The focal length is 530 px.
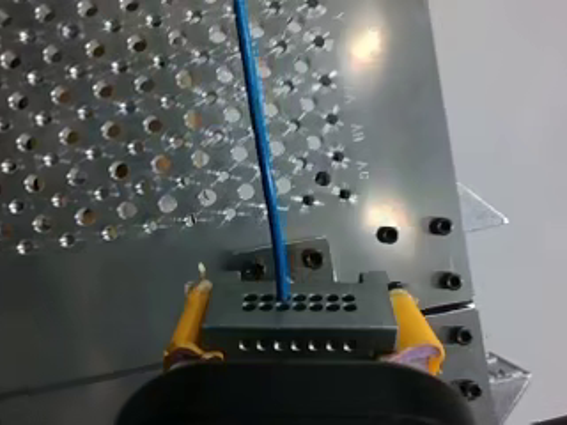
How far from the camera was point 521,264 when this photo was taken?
12.64 inches

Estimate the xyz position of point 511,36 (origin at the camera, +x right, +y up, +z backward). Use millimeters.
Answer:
(124, 96, -293)

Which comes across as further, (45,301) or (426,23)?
(426,23)

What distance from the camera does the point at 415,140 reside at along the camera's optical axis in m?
0.284

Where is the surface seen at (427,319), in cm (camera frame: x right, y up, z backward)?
(7.8, -5.8, -28.4)

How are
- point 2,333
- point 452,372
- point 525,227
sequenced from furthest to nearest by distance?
point 525,227, point 452,372, point 2,333

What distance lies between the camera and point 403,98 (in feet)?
0.930

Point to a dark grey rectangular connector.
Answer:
(300, 319)

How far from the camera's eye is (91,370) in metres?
0.265

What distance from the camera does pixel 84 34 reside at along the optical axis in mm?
266

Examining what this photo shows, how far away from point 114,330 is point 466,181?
0.688 feet

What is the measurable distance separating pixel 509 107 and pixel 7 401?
30.2 cm

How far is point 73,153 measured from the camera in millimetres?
265

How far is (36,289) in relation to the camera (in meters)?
0.262

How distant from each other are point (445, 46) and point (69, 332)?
0.804 ft

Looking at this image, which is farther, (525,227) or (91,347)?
(525,227)

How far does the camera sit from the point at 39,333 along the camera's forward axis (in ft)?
0.860

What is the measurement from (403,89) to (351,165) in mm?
49
